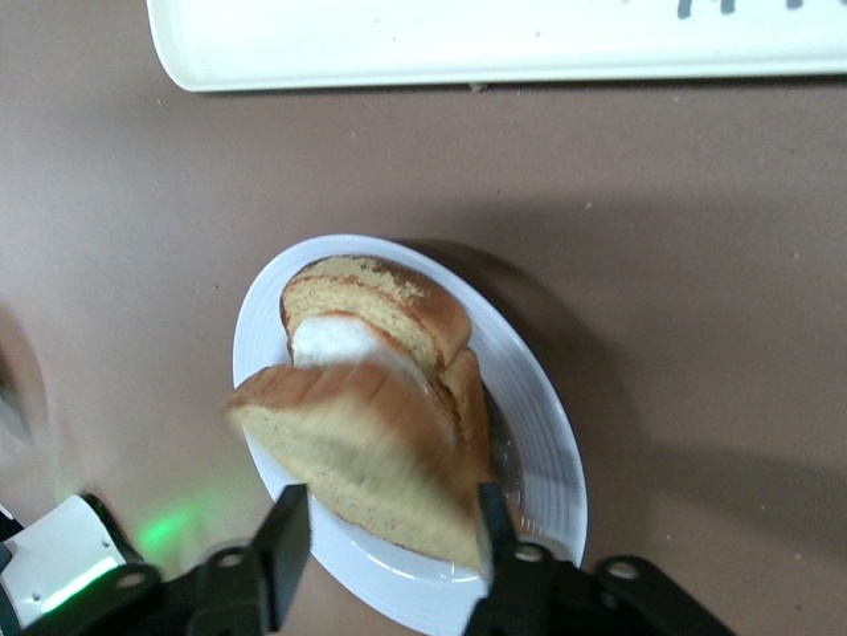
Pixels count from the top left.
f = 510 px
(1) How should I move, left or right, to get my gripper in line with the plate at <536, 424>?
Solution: right
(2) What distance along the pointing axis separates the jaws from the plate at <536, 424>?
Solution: 4.0 centimetres
